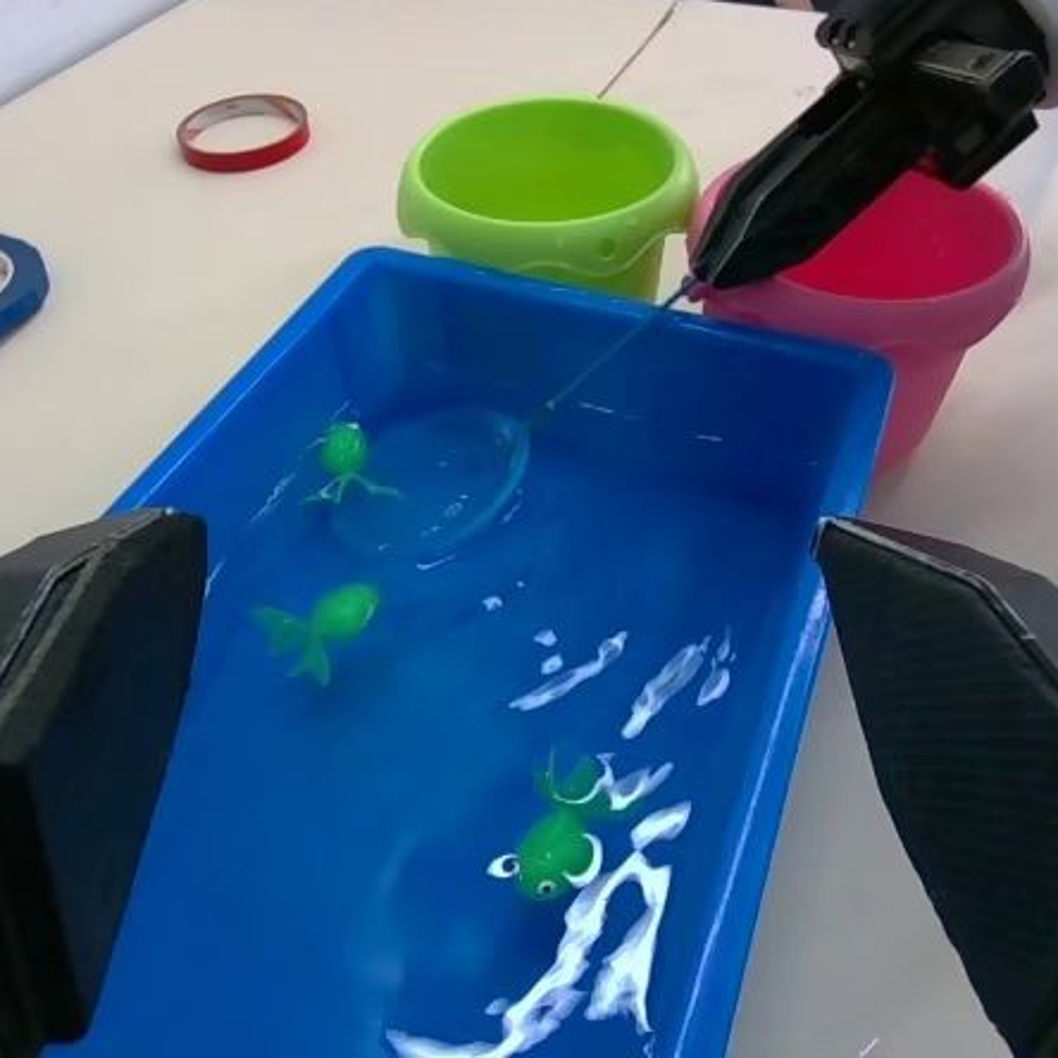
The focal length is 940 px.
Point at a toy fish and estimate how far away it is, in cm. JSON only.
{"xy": [558, 856], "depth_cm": 22.5}
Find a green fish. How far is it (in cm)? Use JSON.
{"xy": [346, 606], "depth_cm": 28.5}
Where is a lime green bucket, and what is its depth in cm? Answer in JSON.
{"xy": [565, 189], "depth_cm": 35.9}
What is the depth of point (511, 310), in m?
0.30
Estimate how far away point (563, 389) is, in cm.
30.5
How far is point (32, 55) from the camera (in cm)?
65.9
